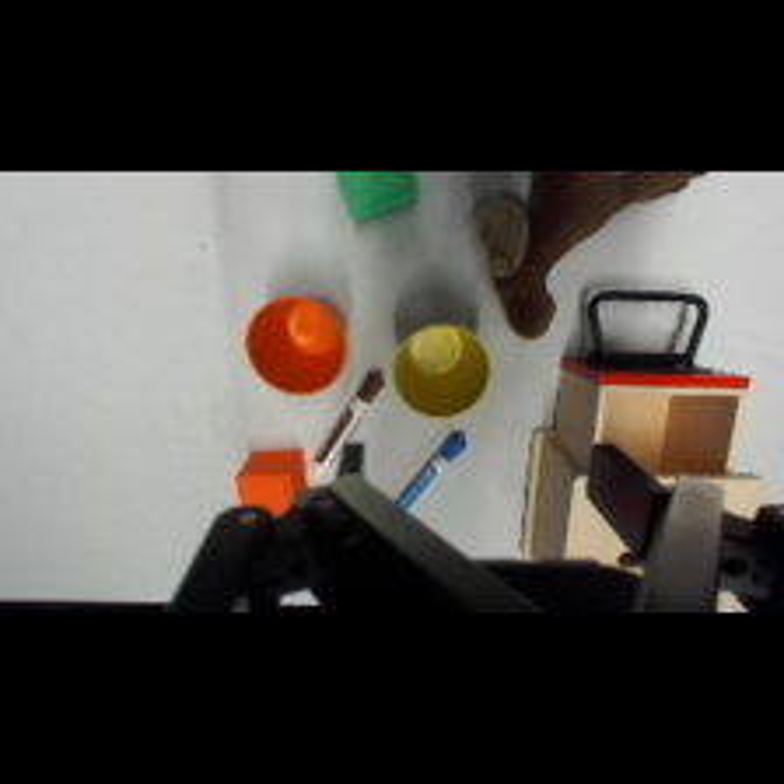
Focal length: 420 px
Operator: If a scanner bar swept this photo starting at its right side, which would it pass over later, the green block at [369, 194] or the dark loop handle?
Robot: The green block
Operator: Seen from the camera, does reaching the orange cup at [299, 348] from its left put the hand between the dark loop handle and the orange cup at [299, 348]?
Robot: No
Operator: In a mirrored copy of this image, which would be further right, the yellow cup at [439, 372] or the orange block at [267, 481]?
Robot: The orange block
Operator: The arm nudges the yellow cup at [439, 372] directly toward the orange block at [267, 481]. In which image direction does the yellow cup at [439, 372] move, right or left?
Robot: Left
